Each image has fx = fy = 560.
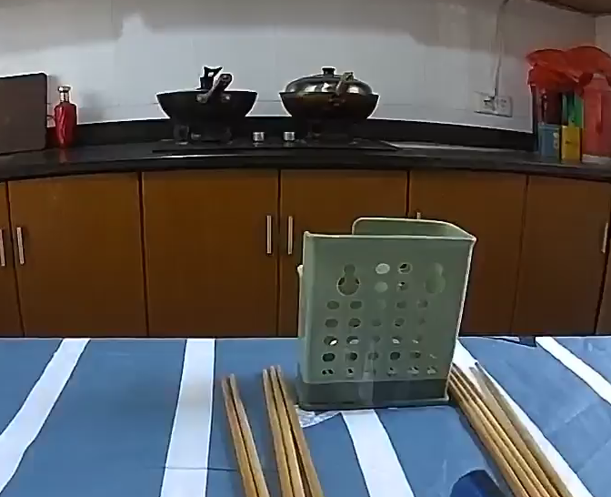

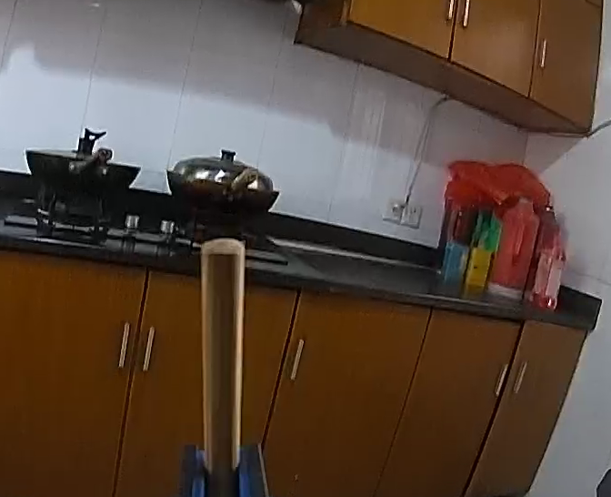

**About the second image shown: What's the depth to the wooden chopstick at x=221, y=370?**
The wooden chopstick at x=221, y=370 lies at roughly 0.1 m from the camera.

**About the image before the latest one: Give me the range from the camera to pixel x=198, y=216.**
Measured from the camera, pixel x=198, y=216 is 1.5 m away.

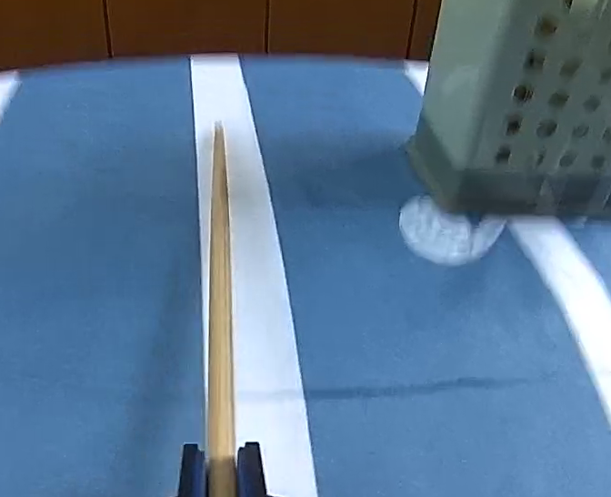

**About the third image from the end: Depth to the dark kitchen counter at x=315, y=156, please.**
The z-distance from the camera to the dark kitchen counter at x=315, y=156 is 1.5 m.

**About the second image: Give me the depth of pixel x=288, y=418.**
The z-distance from the camera to pixel x=288, y=418 is 1.4 m.

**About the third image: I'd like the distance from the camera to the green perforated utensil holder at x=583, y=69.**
From the lens, the green perforated utensil holder at x=583, y=69 is about 0.2 m away.

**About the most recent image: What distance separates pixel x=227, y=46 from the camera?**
The photo places pixel x=227, y=46 at a depth of 1.3 m.

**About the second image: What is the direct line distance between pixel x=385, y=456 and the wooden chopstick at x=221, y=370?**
In the real scene, pixel x=385, y=456 and the wooden chopstick at x=221, y=370 are separated by 1.6 m, point to point.

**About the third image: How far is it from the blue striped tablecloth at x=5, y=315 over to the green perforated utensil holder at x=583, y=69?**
The straight-line distance between the blue striped tablecloth at x=5, y=315 and the green perforated utensil holder at x=583, y=69 is 0.2 m.

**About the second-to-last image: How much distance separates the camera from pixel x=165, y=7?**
The z-distance from the camera to pixel x=165, y=7 is 1.6 m.

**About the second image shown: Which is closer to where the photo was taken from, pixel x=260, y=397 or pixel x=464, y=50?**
Of pixel x=260, y=397 and pixel x=464, y=50, the lower depth value goes to pixel x=260, y=397.

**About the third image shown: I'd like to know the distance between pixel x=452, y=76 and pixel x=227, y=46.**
A straight line from pixel x=452, y=76 to pixel x=227, y=46 would be 1.2 m long.

